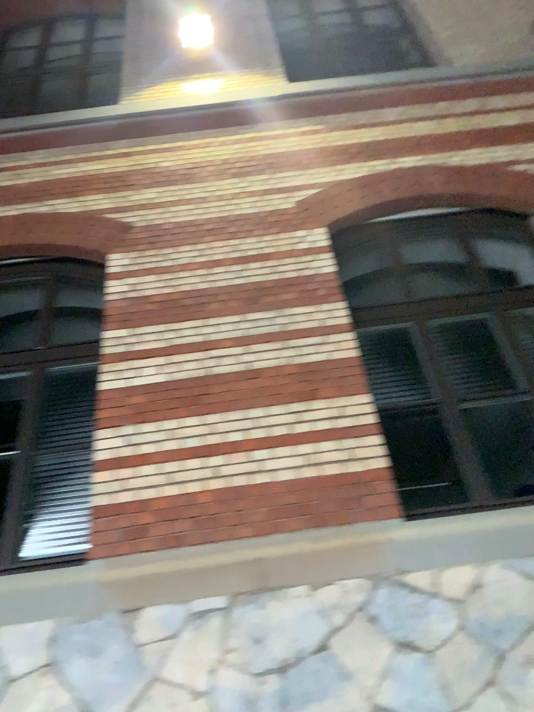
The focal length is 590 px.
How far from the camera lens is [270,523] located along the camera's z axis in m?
3.14

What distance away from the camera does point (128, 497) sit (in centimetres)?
327

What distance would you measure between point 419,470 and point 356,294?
1.45 meters

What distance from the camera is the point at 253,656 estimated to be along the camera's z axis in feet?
8.68

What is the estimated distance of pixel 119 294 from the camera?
423 centimetres

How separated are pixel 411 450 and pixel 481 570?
965mm

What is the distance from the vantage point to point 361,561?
9.48ft

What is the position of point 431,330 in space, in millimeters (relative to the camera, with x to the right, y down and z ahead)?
(1202, -130, 4301)

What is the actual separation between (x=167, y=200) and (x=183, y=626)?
3.35 metres

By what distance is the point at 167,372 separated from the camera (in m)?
3.79

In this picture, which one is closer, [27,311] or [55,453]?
[55,453]

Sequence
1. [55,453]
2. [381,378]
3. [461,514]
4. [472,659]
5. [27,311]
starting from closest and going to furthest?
[472,659] → [461,514] → [55,453] → [381,378] → [27,311]

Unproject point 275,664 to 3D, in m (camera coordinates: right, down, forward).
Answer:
(0.04, 1.40, 2.62)

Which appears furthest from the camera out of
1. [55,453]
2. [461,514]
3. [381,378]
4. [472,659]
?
[381,378]

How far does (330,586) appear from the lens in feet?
9.26

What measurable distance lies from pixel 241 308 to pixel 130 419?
1101 mm

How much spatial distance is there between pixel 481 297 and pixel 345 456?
185 centimetres

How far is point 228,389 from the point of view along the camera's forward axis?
369cm

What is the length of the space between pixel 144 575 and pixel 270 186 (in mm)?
3291

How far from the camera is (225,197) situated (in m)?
4.89

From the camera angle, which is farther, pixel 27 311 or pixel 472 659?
pixel 27 311

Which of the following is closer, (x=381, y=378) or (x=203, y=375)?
(x=203, y=375)

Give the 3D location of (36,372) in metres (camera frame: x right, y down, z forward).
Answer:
(-1.64, 0.17, 4.23)
